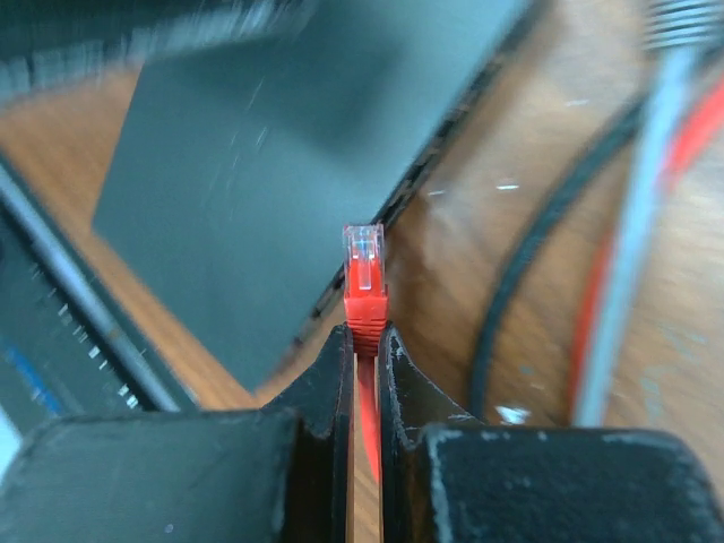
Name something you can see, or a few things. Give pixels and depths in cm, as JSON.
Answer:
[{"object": "red plug", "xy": [362, 277], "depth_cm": 12.5}]

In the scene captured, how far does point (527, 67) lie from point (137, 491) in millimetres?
136

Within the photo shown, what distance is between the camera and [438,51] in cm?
11.3

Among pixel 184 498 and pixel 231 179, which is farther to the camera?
pixel 231 179

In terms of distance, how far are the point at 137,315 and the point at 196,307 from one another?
0.069 metres

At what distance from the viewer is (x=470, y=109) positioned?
0.135m

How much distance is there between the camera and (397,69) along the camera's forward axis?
11.7cm

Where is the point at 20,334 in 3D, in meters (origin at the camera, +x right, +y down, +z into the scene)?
(-0.210, 0.033, 0.264)

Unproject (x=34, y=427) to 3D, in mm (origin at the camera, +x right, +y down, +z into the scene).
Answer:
(-215, 95, 281)

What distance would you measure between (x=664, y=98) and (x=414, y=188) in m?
0.071

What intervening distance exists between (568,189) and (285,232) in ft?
0.283

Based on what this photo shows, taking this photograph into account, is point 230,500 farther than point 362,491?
No

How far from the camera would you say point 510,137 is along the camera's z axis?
0.433 feet

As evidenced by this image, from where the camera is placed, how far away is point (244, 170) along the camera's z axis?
0.144 m

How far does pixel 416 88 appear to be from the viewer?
0.383 ft

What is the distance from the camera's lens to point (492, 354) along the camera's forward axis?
0.489 feet

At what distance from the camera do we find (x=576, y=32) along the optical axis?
0.391 ft

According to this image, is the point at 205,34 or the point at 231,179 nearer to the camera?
the point at 205,34
